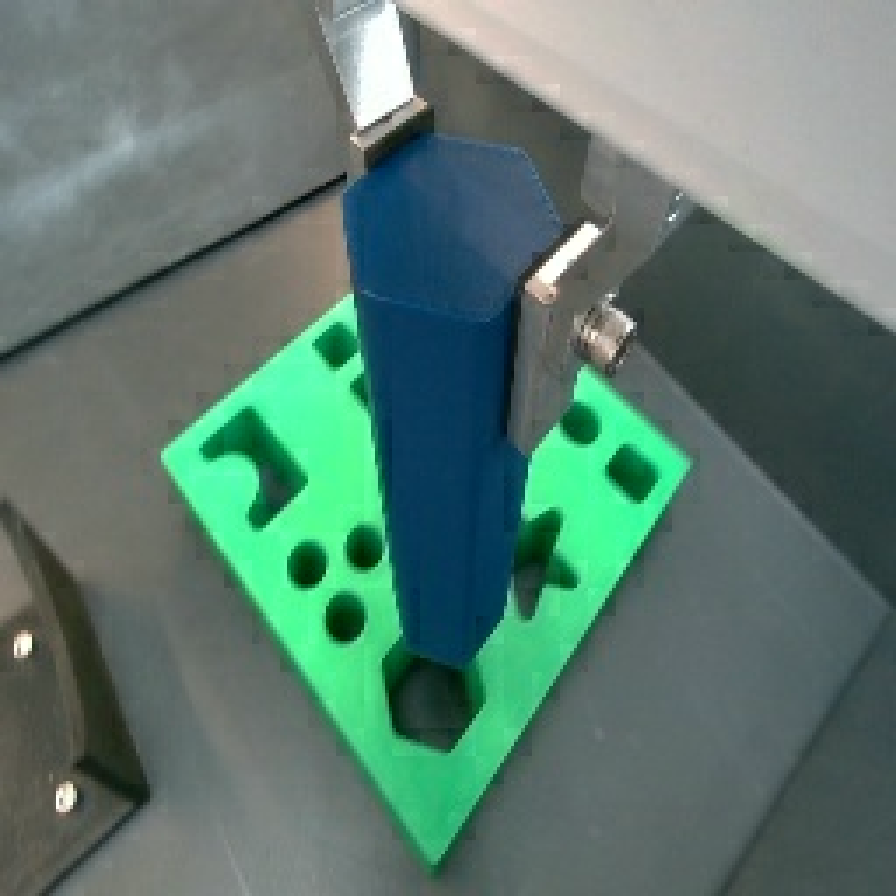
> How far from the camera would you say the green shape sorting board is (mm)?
Around 365 millimeters.
